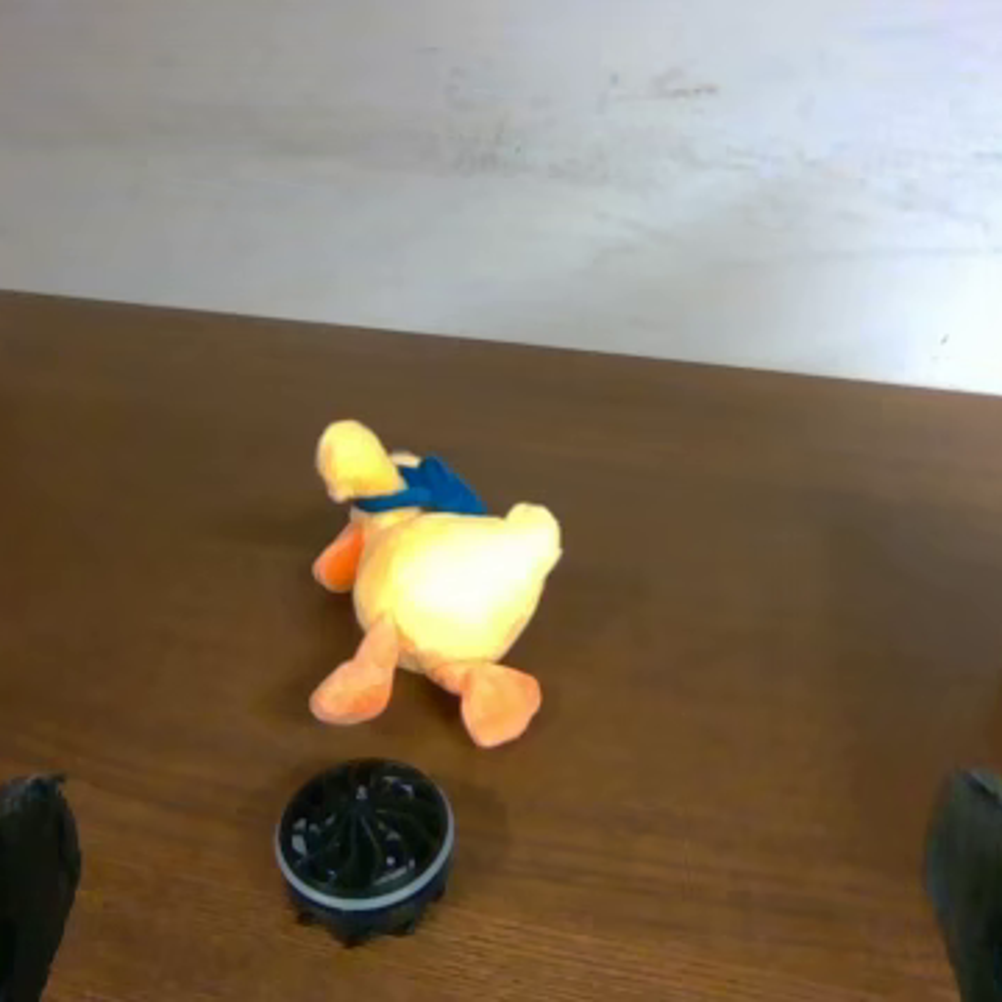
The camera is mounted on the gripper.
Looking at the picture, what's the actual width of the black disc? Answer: About 51 millimeters, judging by the image.
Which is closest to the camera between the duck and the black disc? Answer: Looks like the black disc.
